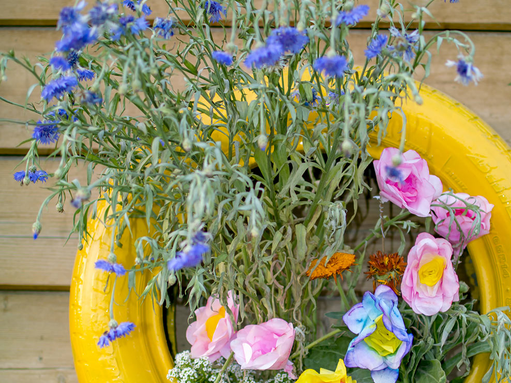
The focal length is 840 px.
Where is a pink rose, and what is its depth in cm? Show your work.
Position in the image: (429, 276)
Edges: (429, 233), (429, 314)
Size in the image = 314 - 233 = 81 px
Real size ≈ 9.4 cm
Distance from the camera = focal length * real size / size in the image = 840 * 9.4 / 81 = 97.5 cm
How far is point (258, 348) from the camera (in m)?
0.970
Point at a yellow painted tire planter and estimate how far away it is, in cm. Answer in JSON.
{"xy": [499, 273], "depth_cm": 112.2}
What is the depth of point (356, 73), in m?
0.881
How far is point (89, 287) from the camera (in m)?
1.107
